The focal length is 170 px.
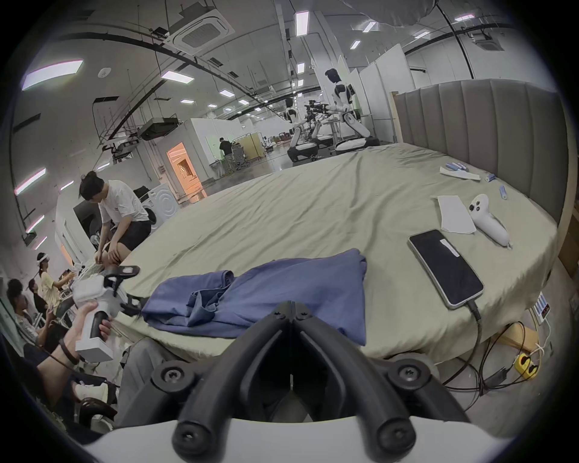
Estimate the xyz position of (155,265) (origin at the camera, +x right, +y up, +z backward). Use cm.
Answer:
(-50.8, -13.0, -51.4)

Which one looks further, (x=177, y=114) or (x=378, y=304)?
(x=177, y=114)

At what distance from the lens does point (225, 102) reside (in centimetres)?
602.8

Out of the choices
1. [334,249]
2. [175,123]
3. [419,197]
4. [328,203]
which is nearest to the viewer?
[334,249]

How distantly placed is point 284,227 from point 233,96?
8.495m

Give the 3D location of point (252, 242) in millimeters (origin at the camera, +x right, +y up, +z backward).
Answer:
(-93, -28, -422)

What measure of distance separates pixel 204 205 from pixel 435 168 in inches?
49.54

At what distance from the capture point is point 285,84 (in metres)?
5.800

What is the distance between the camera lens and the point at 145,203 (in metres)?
2.190

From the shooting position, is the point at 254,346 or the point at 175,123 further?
the point at 175,123

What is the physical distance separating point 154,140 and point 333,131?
7.648 m

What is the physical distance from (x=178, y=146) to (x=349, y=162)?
800.4 cm

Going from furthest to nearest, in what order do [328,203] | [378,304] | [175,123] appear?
[175,123], [328,203], [378,304]

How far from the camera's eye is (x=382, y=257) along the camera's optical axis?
0.825ft

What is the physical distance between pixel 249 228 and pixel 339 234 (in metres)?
0.271

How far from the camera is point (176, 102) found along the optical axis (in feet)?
16.368

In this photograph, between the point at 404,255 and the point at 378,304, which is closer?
the point at 378,304

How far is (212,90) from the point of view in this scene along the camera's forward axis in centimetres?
520.8

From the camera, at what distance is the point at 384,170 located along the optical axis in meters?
0.564

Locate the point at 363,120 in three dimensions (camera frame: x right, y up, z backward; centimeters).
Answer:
(194.2, 292.1, -361.3)

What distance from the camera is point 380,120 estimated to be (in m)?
2.922

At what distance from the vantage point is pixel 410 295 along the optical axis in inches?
7.10

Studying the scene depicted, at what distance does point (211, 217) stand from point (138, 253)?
57.7cm
